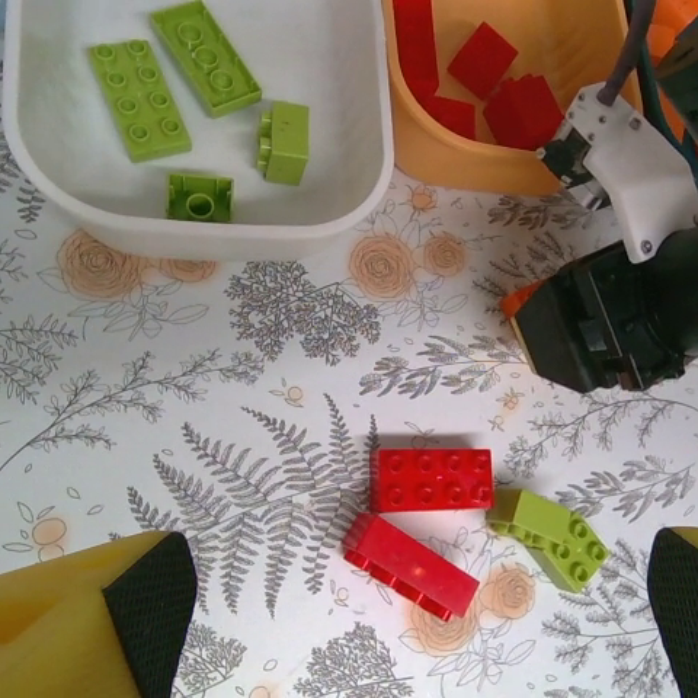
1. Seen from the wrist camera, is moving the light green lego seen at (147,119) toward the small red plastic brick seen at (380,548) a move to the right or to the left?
right
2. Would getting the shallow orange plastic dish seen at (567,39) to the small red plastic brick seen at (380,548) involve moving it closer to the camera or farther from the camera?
closer
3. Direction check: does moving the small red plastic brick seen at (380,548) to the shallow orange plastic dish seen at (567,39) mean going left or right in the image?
right
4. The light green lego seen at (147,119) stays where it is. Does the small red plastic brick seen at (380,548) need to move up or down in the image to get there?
up
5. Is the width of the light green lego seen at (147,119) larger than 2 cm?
yes
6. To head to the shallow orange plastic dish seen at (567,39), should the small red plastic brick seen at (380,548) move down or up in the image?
up
